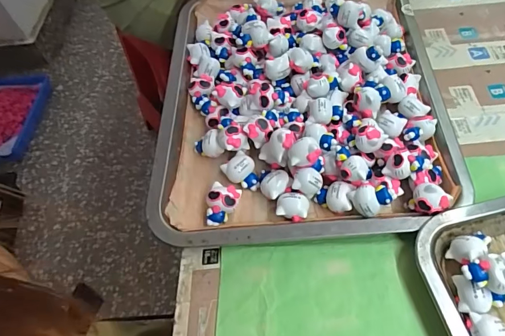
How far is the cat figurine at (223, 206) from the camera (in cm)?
32.3
